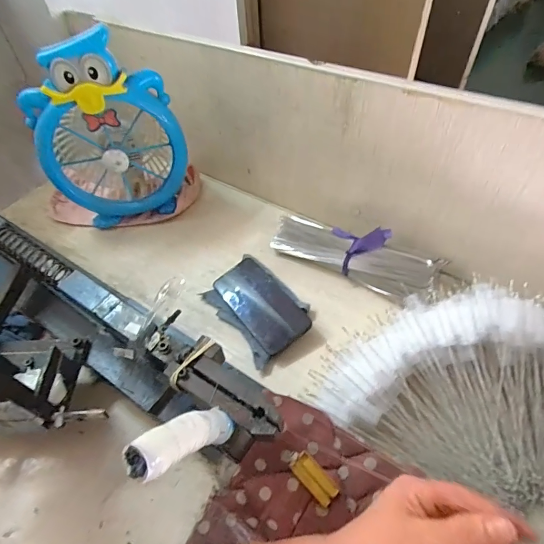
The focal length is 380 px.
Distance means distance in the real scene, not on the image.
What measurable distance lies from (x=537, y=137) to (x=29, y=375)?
24.72 inches

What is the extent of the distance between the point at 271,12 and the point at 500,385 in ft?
4.991

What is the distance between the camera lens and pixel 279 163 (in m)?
0.639

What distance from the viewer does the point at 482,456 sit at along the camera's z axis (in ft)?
1.385

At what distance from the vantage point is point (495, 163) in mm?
446

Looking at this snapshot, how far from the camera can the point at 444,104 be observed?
1.417ft

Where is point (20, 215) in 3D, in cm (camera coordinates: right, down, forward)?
(-48.8, -11.0, 73.4)

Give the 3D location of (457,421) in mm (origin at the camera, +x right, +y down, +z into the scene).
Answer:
(212, 171, 439)

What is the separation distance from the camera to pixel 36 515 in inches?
17.19

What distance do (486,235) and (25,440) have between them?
668 millimetres

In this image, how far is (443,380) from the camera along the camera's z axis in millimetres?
450

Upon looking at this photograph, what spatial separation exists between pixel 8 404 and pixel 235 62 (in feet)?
1.649

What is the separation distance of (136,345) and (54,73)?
389mm

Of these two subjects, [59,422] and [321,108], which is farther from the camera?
[321,108]

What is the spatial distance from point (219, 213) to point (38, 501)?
487 millimetres

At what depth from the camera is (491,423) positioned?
16.81 inches

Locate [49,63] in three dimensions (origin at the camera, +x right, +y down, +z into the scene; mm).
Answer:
(-289, -272, 487)

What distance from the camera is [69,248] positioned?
0.668m

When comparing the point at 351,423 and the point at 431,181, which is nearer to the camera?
the point at 351,423

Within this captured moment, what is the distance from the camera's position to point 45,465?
469 millimetres

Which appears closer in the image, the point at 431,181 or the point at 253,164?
the point at 431,181

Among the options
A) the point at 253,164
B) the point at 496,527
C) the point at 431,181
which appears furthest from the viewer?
the point at 253,164

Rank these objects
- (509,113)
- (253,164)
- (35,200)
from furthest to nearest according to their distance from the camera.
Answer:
(35,200), (253,164), (509,113)
